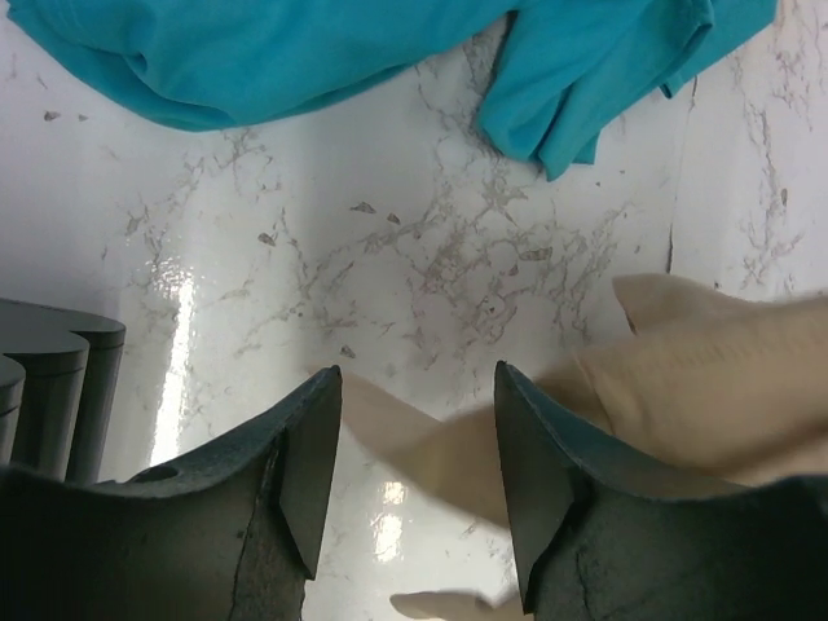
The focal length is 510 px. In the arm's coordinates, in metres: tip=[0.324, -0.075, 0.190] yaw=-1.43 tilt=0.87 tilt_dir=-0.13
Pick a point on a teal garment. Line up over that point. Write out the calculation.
Teal garment: at (259, 52)
Where the gripper would land: (334, 329)
Offset right in the image ≈ -0.042 m
Offset up in the image ≈ 0.145 m
Image right, in the arm's axes = (cos(yaw), sin(yaw)) = (cos(-1.43), sin(-1.43)) = (0.140, -0.990)
Image up, in the arm's axes = (-sin(yaw), cos(yaw)) = (0.990, 0.140)
Move = offset right × image right + offset up × image up = -0.042 × (0.140, -0.990) + 0.145 × (0.990, 0.140) = (0.138, 0.062) m
New position = tip + move = (0.324, -0.075) + (0.138, 0.062) = (0.462, -0.013) m
Distance to move = √(0.138² + 0.062²) = 0.151 m
Already lined up (within 0.02 m)? 0.151 ≥ 0.02, so no
